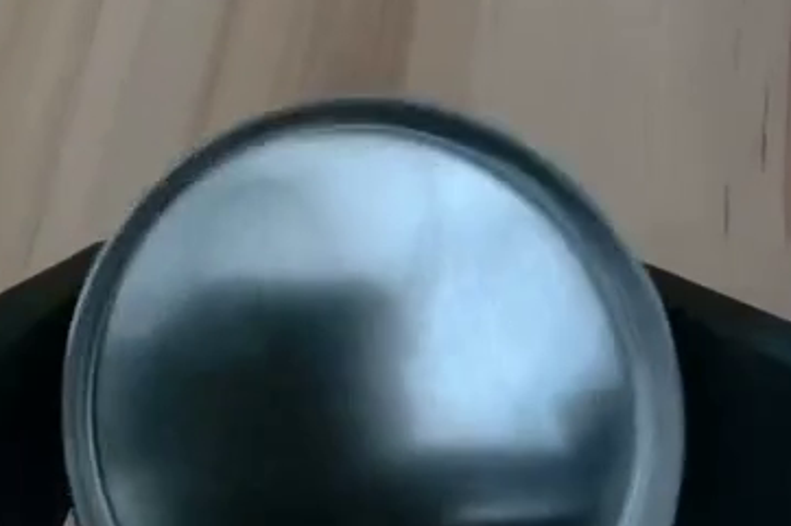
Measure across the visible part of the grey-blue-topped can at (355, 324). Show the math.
Real span ~ 6.5 cm
Edge pixels: (75, 324), (665, 324)
Apparent span = 665 - 75 = 590 px
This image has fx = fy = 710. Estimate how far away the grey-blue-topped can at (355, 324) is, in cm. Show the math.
Depth = focal length * real span / apparent span = 710 * 6.5 / 590 = 7.8 cm
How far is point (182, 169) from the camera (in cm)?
8.3
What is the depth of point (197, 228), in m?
0.081
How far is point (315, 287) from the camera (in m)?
0.080
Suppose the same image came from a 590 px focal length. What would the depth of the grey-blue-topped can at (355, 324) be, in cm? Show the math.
Depth = focal length * real span / apparent span = 590 * 6.5 / 590 = 6.5 cm
